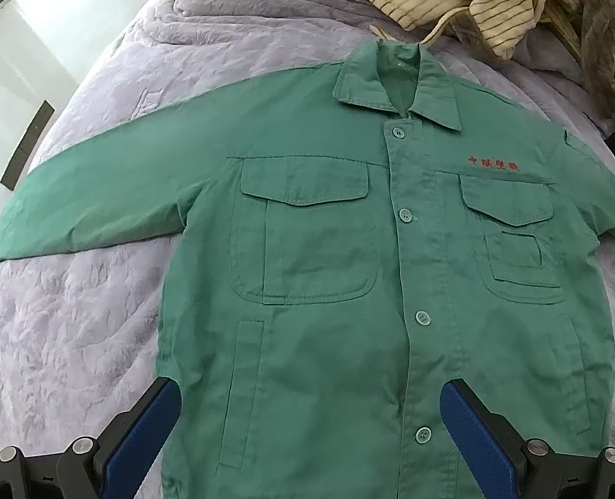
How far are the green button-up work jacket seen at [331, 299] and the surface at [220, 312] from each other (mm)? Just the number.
102
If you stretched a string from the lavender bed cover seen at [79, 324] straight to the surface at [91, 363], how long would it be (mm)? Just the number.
51
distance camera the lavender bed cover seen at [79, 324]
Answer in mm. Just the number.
286
